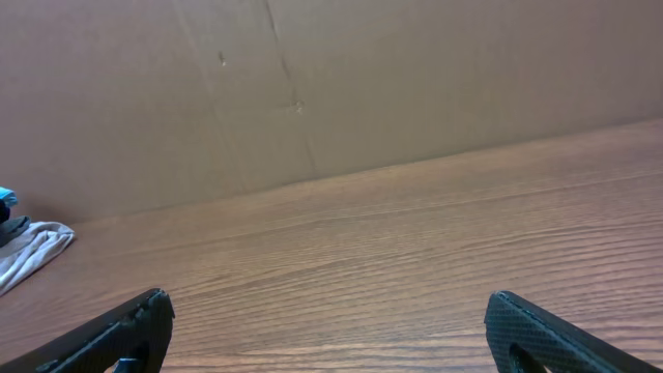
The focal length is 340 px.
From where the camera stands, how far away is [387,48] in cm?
54.5

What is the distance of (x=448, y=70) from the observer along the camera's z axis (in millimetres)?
556

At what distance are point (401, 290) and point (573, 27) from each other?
49.8 centimetres

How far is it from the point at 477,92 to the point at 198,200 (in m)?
0.570

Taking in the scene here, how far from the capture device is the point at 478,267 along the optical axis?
1.148 ft

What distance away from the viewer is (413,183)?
54.6cm

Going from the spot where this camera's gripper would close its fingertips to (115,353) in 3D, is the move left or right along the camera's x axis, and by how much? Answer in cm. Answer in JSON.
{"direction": "left", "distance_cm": 4.6}

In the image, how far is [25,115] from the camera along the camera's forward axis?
0.633 metres

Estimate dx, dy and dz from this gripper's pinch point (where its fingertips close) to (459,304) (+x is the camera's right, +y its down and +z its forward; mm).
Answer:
(123, 77, 220)

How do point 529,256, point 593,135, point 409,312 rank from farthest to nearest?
point 593,135 → point 529,256 → point 409,312

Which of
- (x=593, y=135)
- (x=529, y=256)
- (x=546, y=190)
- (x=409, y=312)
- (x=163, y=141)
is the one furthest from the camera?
(x=163, y=141)

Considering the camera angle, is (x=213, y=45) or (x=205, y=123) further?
(x=205, y=123)

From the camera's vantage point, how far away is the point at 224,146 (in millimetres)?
638

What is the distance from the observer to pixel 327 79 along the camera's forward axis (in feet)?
1.882

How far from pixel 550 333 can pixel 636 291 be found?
1.020 feet

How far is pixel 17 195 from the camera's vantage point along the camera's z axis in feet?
2.375

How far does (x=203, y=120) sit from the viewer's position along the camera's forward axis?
616mm

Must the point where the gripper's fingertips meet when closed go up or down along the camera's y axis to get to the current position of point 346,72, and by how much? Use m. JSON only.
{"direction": "up", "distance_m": 0.225}

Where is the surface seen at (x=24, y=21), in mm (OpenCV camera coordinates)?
(-504, -271, 553)

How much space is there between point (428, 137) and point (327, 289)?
0.361m

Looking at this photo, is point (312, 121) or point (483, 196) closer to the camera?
point (483, 196)

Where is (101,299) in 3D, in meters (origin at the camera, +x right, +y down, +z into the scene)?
(-0.314, 0.159, 0.459)

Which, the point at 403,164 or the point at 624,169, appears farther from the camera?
the point at 403,164

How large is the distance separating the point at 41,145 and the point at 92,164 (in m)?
0.100

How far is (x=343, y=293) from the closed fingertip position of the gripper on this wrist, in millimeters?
281

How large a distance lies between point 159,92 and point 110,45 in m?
0.104

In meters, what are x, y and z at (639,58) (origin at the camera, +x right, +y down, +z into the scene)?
(0.495, -0.201, 0.530)
